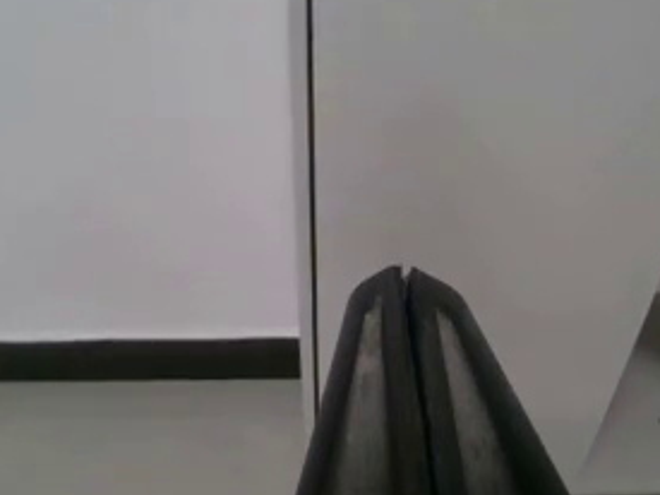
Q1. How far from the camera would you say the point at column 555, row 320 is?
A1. 60.8 cm

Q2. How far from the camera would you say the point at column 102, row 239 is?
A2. 92.0 cm

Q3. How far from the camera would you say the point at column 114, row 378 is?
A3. 105.6 cm

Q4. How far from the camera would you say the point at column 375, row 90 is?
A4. 46.6 cm

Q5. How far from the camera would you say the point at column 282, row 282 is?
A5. 95.0 cm

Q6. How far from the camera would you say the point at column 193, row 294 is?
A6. 98.1 cm

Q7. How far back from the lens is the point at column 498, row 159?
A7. 50.5 cm

